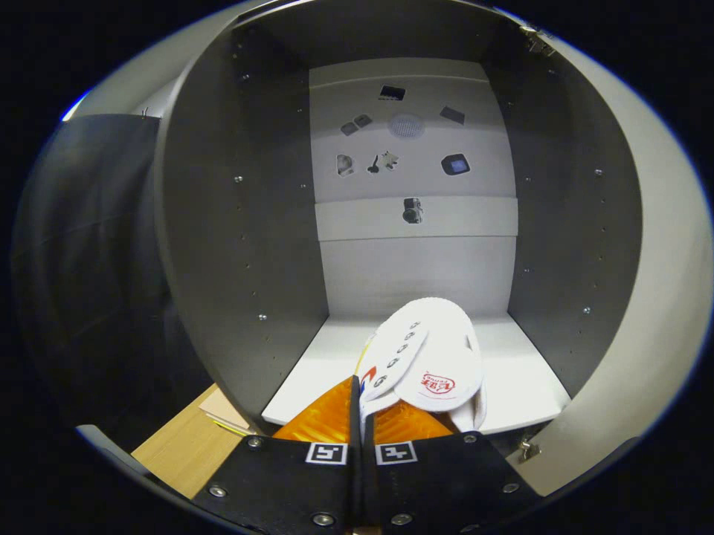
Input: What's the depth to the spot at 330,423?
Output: The camera is 8.3 centimetres from the spot at 330,423.
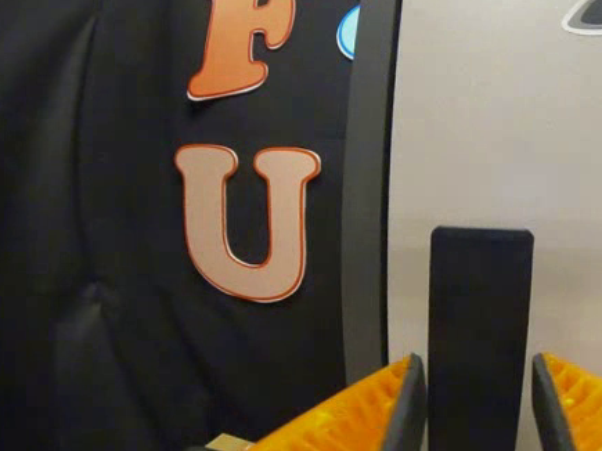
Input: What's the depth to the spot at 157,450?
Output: The camera is 91.0 centimetres from the spot at 157,450.
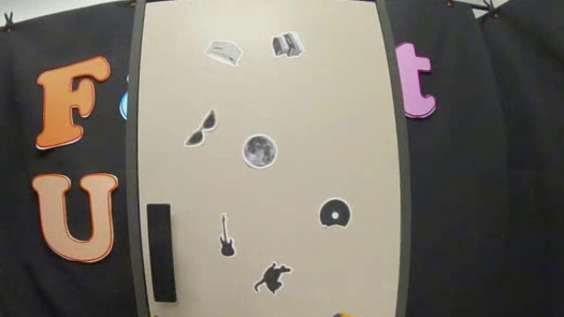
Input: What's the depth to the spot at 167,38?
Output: The camera is 44.2 centimetres from the spot at 167,38.
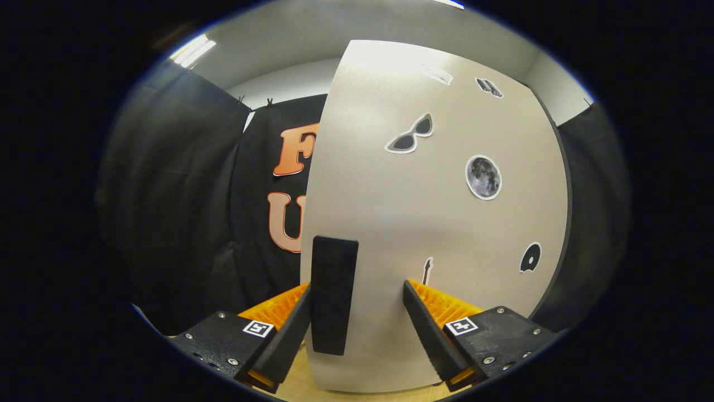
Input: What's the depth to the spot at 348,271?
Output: The camera is 12.3 centimetres from the spot at 348,271.
